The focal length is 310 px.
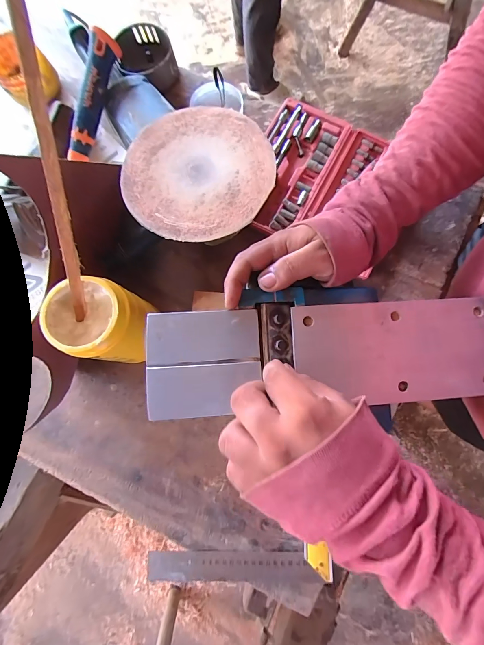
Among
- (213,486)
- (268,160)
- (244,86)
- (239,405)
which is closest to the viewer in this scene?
(239,405)

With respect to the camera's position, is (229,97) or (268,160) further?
(229,97)

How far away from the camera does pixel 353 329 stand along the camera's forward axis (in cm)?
29.4

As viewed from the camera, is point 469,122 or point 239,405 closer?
point 239,405

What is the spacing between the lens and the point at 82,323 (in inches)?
15.65

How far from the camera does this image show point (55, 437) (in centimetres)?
49.0

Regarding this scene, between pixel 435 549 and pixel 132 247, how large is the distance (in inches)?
18.83

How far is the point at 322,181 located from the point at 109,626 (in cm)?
154.5

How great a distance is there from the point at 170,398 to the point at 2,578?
0.595 m

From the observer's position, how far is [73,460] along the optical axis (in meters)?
0.477

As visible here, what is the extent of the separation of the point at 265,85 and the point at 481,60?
139.3cm

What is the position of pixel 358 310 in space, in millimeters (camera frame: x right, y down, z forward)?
(119, -12, 300)

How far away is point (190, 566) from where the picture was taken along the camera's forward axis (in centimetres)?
43.9

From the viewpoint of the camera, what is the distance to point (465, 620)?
0.169 metres

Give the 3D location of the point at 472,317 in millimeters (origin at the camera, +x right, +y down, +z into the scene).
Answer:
(241, -6, 298)

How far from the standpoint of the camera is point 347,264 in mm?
294

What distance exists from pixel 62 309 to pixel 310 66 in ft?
5.581

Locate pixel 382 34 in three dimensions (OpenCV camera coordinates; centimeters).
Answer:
(68.0, -138.8, 141.1)

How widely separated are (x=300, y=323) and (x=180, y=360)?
12.0cm

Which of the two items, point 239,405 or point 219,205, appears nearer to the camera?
point 239,405

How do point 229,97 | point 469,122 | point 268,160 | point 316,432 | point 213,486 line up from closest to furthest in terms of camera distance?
point 316,432, point 469,122, point 268,160, point 213,486, point 229,97

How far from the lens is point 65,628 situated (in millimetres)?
1160

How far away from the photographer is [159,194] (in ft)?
1.198
